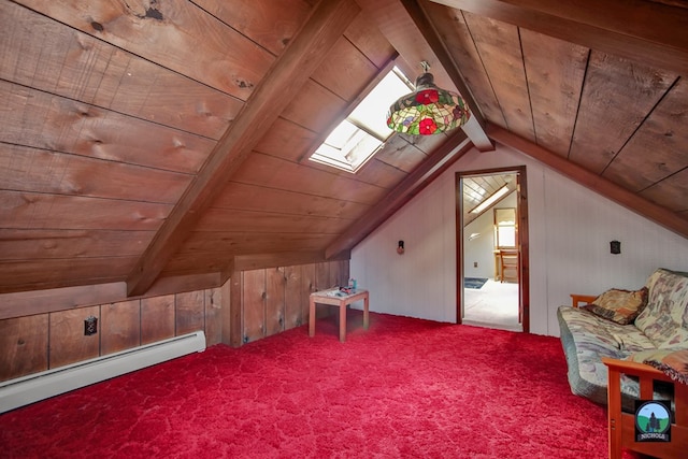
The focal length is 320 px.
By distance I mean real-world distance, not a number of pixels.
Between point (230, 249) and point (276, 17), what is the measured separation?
75.3 inches

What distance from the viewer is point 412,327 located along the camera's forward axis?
3.56 metres

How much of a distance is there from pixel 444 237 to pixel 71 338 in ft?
11.6

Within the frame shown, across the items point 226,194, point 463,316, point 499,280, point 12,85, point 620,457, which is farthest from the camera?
point 499,280

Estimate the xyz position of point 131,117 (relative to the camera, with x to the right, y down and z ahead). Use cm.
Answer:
(-90, -47, 137)

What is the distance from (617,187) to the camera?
8.61ft

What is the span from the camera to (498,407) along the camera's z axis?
1.87 m

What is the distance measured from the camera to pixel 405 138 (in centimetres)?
278

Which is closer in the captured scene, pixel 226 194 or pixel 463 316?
pixel 226 194

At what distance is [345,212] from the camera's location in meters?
3.37

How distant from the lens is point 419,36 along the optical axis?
1502 millimetres

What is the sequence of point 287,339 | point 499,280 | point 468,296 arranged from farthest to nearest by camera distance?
point 499,280, point 468,296, point 287,339

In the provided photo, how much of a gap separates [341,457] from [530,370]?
1693 mm

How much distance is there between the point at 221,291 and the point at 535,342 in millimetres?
2991

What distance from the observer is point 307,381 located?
2.21 meters

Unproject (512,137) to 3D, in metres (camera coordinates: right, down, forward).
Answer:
(1.58, -0.87, 3.04)

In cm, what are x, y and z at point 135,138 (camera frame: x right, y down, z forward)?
(-93, -41, 145)

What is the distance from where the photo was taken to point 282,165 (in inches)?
86.4

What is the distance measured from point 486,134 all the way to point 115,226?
3065mm

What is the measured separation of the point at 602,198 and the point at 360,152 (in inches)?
93.5

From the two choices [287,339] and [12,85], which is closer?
[12,85]

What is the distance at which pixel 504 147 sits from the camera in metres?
3.56

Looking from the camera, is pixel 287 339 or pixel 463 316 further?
pixel 463 316
